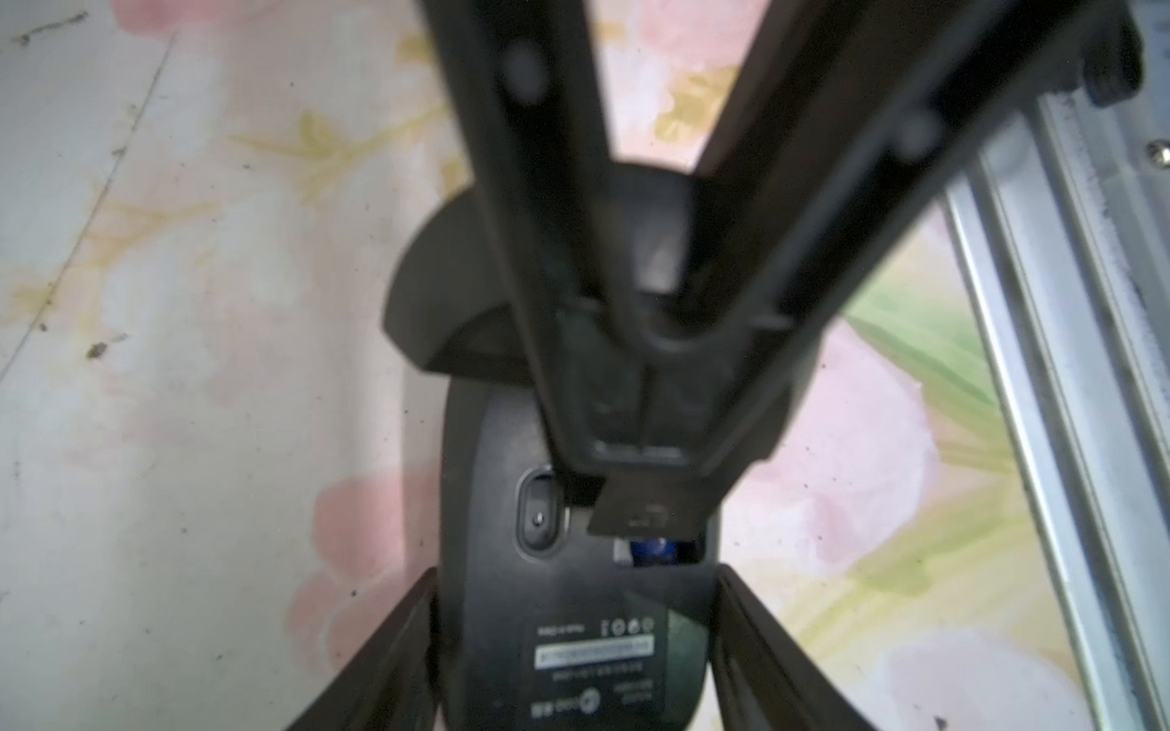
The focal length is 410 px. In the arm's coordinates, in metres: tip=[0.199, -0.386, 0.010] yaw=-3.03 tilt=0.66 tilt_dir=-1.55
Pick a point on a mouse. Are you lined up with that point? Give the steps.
Mouse: pixel (570, 594)
Spot straight below the gripper: (578, 587)
Error right in the picture ≈ -0.003 m
Error up in the picture ≈ 0.007 m
Picture right, in the arm's axes = (cos(yaw), sin(yaw)) = (cos(-3.03), sin(-3.03)) = (-0.994, -0.111)
Picture up, in the arm's axes = (-sin(yaw), cos(yaw)) = (0.111, -0.994)
Move = error right × picture right + error up × picture up = -0.003 × (-0.994, -0.111) + 0.007 × (0.111, -0.994) = (0.004, -0.007) m
Target = tip + move = (0.199, -0.386) + (0.004, -0.007) = (0.203, -0.393) m
Distance to move = √(0.004² + (-0.007)²) = 0.008 m
Lined up (within 0.02 m)? 0.008 < 0.02, so yes
